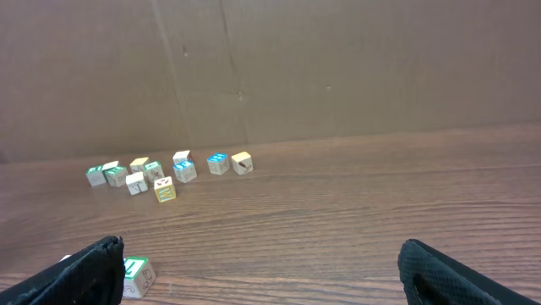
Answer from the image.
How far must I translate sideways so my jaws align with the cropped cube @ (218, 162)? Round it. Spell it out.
ten centimetres left
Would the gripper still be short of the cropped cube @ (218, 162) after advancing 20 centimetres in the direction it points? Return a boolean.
true
